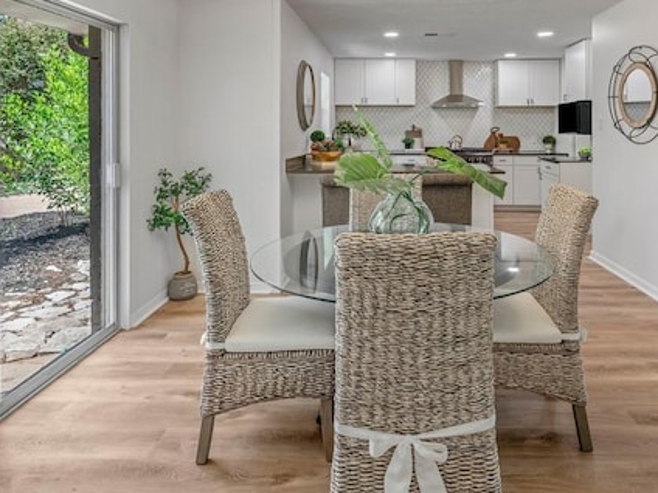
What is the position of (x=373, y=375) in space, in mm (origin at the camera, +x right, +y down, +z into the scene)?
(111, 322, 1599)

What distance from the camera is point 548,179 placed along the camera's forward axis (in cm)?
887

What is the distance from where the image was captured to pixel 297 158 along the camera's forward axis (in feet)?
18.8

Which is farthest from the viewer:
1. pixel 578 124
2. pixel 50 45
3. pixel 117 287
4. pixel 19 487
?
pixel 578 124

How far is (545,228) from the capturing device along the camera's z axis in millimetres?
2865

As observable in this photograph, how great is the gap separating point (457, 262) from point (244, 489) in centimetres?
125

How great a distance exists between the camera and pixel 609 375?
3.18 meters

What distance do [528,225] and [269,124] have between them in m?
4.56

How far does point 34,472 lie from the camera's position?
2.42 m

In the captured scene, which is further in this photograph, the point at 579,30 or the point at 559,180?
the point at 559,180

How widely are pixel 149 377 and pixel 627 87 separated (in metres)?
4.22

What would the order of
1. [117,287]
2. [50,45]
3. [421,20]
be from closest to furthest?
1. [50,45]
2. [117,287]
3. [421,20]

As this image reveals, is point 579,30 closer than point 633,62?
No

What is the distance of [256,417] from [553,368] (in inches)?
50.8

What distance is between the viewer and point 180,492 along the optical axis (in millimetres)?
2245

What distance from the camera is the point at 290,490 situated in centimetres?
223

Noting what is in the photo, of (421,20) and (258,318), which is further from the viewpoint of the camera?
(421,20)

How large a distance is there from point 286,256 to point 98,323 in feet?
6.21

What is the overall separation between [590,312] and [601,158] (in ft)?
6.93

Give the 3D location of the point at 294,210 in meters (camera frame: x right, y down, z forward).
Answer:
(-0.29, -0.31, 5.56)

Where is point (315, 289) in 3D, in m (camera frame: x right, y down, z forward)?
(-0.04, 0.14, 2.14)

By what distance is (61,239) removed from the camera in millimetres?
3639

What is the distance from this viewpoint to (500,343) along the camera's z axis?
235 cm
